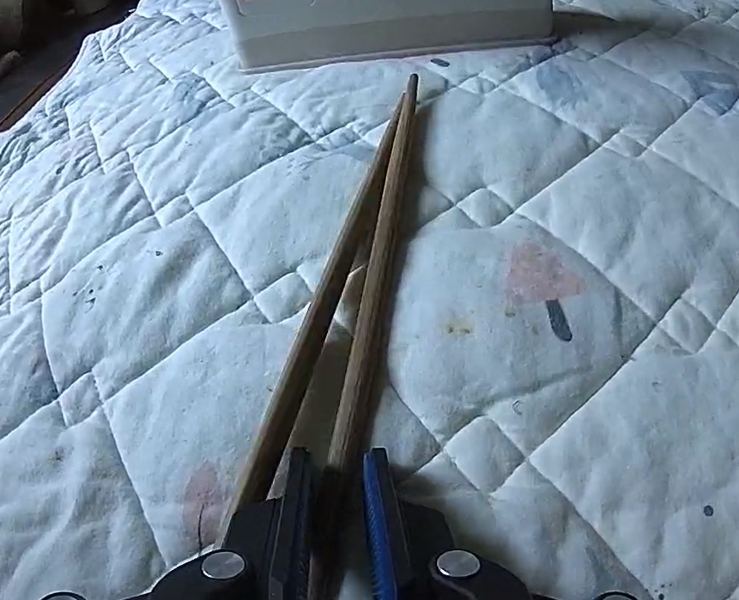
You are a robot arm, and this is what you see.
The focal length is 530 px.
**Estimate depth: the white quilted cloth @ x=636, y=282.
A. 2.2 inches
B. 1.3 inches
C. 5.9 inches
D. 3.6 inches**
C.

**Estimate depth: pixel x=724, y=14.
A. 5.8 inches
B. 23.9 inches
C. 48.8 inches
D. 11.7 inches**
D.

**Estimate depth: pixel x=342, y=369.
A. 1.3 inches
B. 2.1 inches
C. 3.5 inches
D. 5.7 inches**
D.

